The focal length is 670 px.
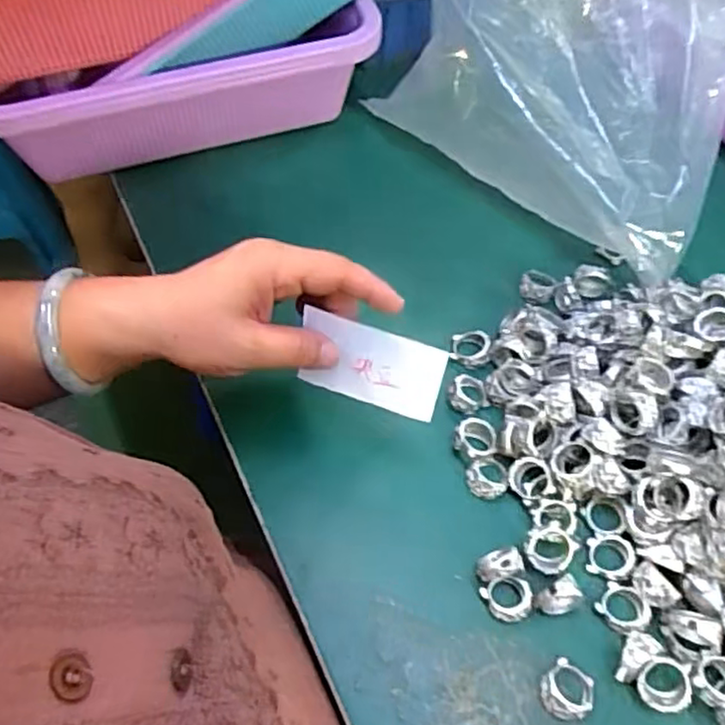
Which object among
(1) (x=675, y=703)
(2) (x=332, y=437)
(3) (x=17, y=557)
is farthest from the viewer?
(2) (x=332, y=437)

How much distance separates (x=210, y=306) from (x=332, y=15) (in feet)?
0.98

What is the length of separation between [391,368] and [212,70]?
24.8 centimetres

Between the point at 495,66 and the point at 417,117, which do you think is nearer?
the point at 495,66

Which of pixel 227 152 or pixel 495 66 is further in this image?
pixel 227 152

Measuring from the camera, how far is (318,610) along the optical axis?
0.35m

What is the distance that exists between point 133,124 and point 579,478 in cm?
37.2

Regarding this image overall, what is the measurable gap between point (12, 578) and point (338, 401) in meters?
0.25

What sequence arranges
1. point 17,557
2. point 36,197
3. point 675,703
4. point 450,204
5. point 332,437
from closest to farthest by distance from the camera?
1. point 17,557
2. point 675,703
3. point 332,437
4. point 450,204
5. point 36,197

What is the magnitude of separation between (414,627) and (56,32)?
40.4 centimetres

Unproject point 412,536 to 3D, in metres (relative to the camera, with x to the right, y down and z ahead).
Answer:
(0.028, 0.098, 0.379)

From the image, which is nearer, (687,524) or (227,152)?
(687,524)

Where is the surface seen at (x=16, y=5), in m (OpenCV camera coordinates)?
(-0.198, -0.205, 0.385)

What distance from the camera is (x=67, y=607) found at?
205mm

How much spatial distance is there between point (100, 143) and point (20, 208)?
34.65 inches

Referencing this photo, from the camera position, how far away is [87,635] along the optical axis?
206mm

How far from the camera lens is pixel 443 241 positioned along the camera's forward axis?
0.51m

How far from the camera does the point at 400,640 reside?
34.6cm

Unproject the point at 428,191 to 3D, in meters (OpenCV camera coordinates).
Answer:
(0.051, -0.134, 0.525)

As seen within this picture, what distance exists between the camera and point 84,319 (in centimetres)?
33.4

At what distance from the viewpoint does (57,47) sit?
418mm

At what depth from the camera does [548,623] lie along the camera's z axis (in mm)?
351

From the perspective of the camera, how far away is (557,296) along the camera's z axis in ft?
1.52
